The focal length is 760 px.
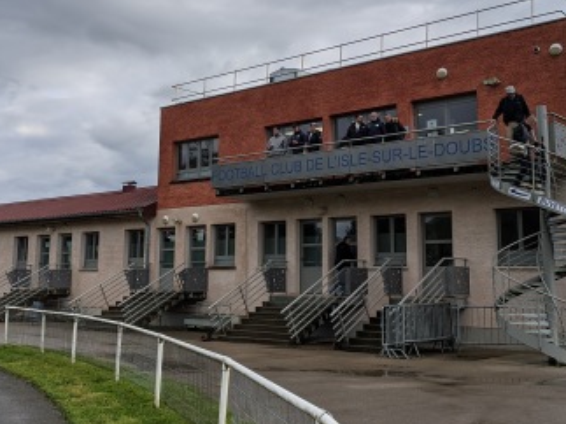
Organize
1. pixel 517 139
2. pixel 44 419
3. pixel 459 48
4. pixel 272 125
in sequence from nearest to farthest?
pixel 44 419 → pixel 517 139 → pixel 459 48 → pixel 272 125

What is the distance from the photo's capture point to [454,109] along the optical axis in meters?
21.6

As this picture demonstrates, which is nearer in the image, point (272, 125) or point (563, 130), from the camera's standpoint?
point (563, 130)

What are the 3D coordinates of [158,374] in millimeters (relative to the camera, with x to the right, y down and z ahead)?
(-1546, 2006, 9576)

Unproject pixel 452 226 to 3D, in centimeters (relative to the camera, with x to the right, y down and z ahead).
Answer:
(456, 39, 2067)

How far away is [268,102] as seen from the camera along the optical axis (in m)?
26.0

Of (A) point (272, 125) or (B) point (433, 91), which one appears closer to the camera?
(B) point (433, 91)

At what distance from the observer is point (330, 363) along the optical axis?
1628 cm

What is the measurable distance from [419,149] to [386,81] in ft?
13.9

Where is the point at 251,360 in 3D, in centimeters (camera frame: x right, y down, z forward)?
(-69, 323, 1691)

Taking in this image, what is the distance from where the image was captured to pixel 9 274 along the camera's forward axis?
33.9 m

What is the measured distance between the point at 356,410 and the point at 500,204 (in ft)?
35.6

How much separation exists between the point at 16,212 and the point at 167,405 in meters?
30.6

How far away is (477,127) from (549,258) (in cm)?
476

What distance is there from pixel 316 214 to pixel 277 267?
7.17ft

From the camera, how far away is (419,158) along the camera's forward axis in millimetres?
19278

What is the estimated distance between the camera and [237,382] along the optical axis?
662 centimetres

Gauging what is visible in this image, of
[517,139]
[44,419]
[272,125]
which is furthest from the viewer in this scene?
[272,125]

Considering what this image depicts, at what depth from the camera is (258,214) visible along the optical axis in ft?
84.0

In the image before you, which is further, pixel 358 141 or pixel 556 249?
pixel 358 141

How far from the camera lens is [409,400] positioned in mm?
11317

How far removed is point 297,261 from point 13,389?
13393 mm

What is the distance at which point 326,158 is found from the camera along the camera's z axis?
2134cm
